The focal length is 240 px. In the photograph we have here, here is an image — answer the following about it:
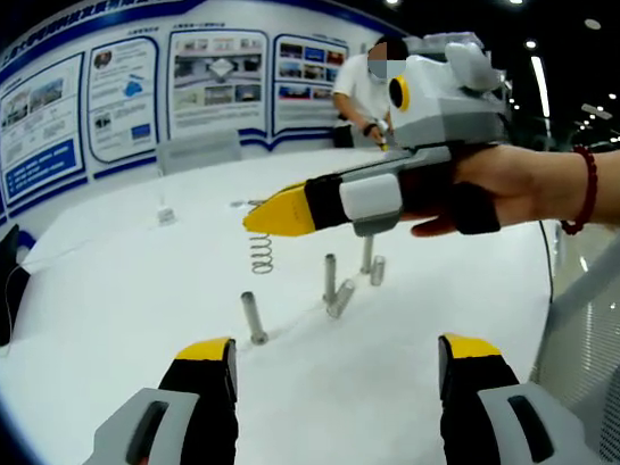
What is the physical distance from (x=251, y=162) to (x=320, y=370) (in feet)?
3.218

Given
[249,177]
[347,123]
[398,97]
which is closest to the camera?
[398,97]

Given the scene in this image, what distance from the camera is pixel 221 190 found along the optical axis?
652 mm

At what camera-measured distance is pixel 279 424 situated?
0.139 m

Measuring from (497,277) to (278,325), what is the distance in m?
0.311

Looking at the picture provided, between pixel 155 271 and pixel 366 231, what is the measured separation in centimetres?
32.5

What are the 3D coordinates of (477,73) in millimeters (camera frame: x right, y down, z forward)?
(98, -96, 95)

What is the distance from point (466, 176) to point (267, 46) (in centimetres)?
248.5

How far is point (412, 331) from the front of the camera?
216mm

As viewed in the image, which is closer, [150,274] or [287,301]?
[287,301]

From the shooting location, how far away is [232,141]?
1105mm

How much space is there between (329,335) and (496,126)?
0.227 metres

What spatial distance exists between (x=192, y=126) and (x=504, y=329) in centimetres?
230.2

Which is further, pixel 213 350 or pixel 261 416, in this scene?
pixel 261 416

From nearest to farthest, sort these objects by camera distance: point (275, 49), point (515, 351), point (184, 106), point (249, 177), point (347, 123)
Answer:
point (515, 351) → point (249, 177) → point (347, 123) → point (184, 106) → point (275, 49)

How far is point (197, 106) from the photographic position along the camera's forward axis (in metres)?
1.745

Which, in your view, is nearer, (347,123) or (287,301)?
(287,301)

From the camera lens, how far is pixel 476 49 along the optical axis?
89 mm

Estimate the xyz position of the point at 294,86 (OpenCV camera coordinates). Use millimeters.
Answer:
(-194, -1490, 2156)

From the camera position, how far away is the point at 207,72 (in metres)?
1.637

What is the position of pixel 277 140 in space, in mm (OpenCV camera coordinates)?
(-351, -939, 2335)

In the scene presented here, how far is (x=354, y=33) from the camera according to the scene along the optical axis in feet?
7.108

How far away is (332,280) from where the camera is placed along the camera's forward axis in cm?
25.2
